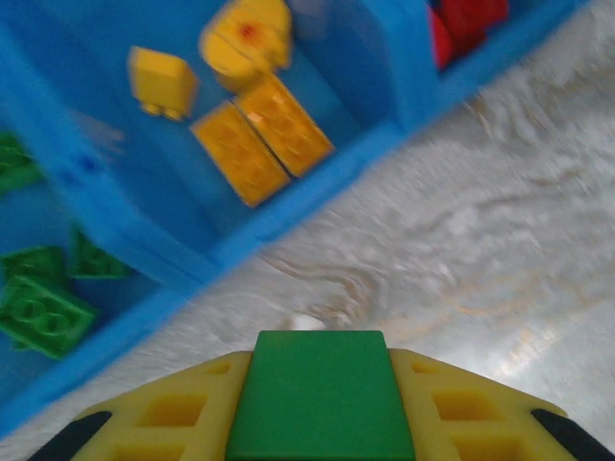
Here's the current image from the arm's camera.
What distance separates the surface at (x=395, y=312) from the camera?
26.2 cm
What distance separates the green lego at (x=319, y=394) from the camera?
7.3 cm
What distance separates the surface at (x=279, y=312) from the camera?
26.4 cm
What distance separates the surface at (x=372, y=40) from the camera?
17.7 cm
